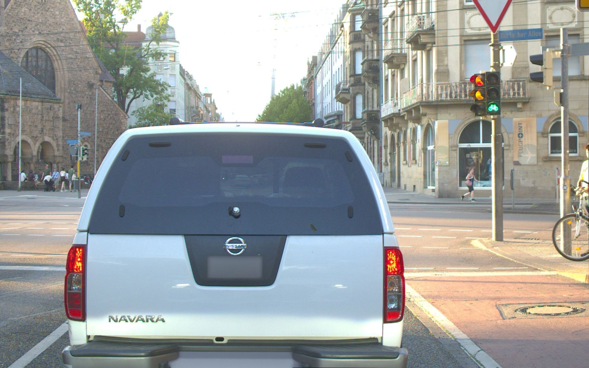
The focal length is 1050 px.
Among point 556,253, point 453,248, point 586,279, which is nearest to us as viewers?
point 586,279

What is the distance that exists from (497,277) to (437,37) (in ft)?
130

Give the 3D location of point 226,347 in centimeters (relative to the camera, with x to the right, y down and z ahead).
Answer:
(-34, 85, 535)

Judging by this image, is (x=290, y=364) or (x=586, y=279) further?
(x=586, y=279)

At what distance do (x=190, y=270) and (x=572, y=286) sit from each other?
8.29m

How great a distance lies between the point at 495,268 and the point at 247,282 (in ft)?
33.5

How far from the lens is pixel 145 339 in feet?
17.2

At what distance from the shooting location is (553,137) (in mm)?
49308

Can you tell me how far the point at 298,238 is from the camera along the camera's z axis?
209 inches

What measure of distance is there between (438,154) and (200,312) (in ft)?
169

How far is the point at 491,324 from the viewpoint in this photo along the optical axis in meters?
10.1

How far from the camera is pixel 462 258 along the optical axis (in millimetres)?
16971

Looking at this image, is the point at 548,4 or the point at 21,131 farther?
the point at 21,131

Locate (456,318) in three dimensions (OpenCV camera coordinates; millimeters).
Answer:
(1635, 1374, 10509)

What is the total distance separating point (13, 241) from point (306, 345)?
16.3 meters

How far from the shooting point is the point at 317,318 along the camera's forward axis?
206 inches

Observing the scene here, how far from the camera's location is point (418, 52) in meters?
61.3

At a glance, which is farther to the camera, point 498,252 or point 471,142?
point 471,142

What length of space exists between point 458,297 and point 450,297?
0.29 feet

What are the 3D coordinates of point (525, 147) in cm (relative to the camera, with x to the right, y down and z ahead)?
(1104, -154, 4981)

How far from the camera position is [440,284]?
44.1 feet

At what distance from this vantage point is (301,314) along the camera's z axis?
17.2 feet

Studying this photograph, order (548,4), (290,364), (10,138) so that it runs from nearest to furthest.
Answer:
(290,364) → (548,4) → (10,138)
